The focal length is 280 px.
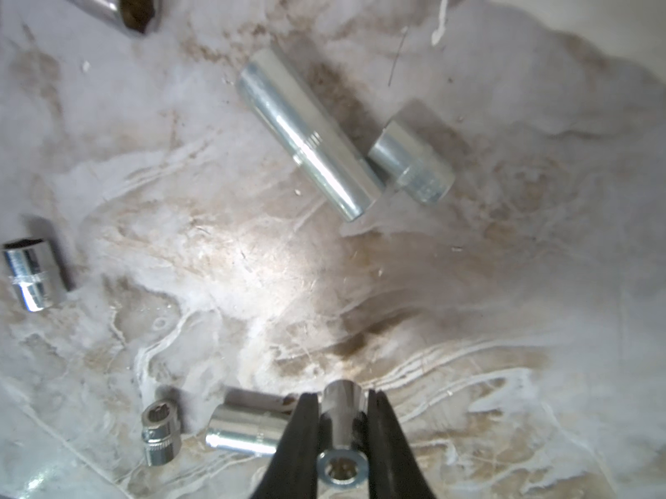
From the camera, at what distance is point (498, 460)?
0.13 m

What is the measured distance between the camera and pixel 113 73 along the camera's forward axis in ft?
0.30

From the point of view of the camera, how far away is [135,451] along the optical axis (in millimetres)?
164

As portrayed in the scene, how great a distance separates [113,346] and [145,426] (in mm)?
37

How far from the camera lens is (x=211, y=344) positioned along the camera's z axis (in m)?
0.13

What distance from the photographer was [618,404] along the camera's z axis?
0.364ft

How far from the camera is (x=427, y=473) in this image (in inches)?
5.50

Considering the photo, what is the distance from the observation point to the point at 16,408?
16.3 cm

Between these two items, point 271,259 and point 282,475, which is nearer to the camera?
point 282,475

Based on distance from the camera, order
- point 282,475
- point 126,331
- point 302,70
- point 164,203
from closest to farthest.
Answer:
point 282,475 → point 302,70 → point 164,203 → point 126,331

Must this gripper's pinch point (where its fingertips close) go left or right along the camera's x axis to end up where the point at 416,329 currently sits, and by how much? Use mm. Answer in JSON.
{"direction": "right", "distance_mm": 29}

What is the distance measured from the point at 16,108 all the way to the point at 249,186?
0.08 meters

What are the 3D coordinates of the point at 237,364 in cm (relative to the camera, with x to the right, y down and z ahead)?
(-4.3, 4.9, 13.0)

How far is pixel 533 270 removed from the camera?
0.315 feet

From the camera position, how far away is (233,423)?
0.420ft

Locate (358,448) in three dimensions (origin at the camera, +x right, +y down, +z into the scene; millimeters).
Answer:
(7, 50, 76)

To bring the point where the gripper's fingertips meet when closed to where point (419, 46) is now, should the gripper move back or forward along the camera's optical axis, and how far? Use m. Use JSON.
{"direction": "back", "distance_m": 0.018}

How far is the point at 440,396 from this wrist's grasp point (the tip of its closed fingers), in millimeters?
51

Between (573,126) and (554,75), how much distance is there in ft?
0.05

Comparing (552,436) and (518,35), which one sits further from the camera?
(552,436)

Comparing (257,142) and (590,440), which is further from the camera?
(590,440)

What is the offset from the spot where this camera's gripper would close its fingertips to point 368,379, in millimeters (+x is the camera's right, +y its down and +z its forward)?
(11, 3, 28)

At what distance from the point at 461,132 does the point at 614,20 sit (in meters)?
0.04

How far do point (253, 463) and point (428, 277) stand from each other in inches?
5.39

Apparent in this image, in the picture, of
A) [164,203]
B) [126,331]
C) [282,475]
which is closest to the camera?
[282,475]

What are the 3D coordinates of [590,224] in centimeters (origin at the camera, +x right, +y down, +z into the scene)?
(8.4, -0.8, 8.8)

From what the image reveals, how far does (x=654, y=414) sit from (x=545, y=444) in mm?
43
